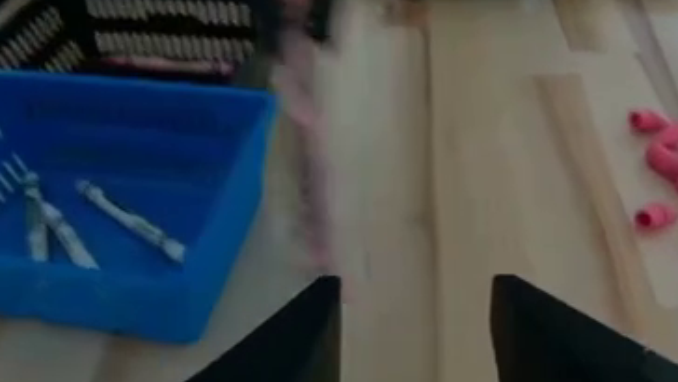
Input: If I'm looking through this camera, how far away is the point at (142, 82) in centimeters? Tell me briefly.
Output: That's 29.0 cm.
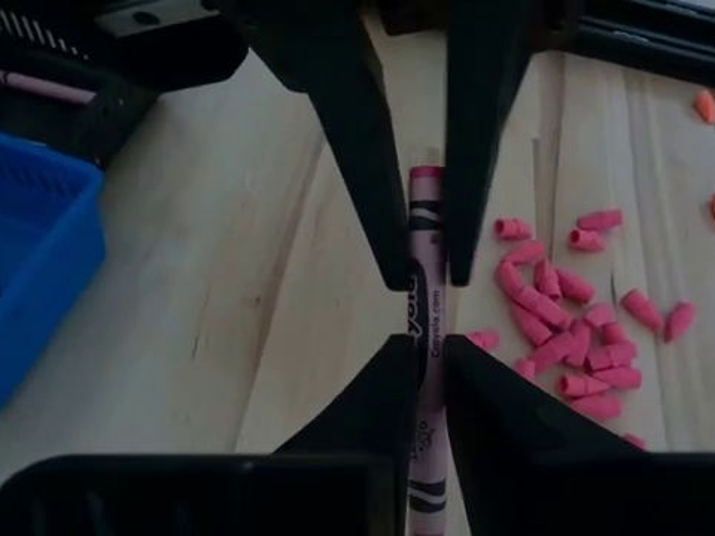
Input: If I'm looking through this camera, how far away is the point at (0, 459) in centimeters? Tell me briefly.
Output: That's 20.4 cm.
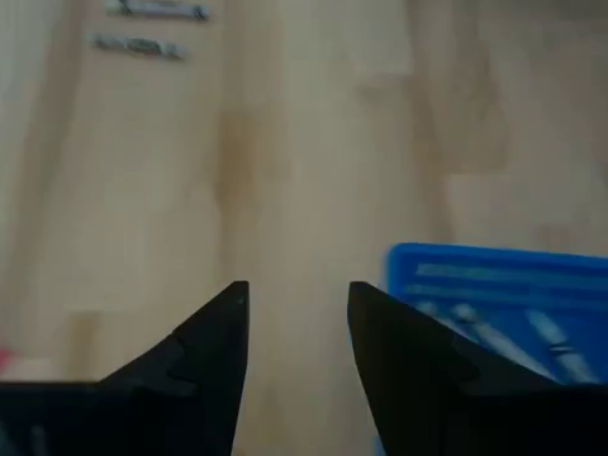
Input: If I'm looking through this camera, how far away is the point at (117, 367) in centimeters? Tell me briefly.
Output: That's 21.7 cm.
